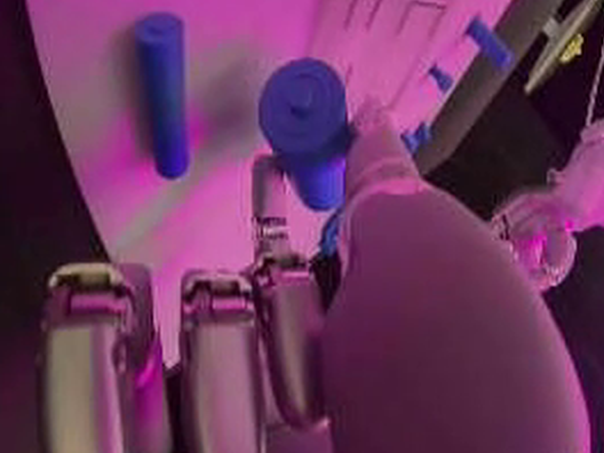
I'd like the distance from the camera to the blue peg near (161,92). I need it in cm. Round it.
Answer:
I'd estimate 8 centimeters.
